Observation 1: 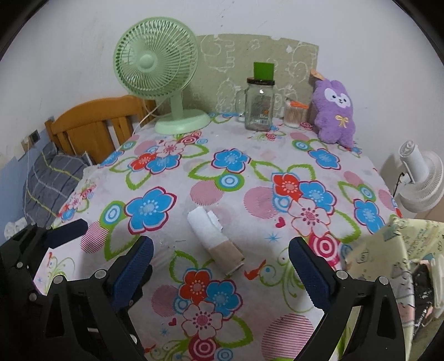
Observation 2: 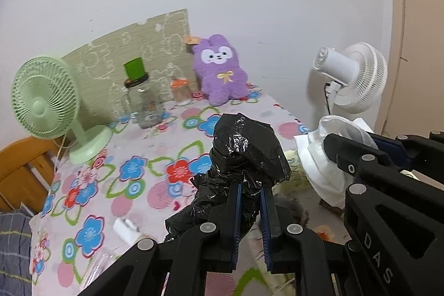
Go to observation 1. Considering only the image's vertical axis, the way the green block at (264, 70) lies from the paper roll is up.
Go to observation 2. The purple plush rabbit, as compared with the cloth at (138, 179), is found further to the right in the image.
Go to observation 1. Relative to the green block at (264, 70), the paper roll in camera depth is closer.
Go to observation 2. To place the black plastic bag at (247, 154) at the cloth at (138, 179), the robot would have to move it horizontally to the left in the image.
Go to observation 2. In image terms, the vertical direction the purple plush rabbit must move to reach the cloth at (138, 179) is down.
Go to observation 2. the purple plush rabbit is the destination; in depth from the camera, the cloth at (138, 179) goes farther
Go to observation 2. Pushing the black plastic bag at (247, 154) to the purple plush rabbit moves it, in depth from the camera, farther
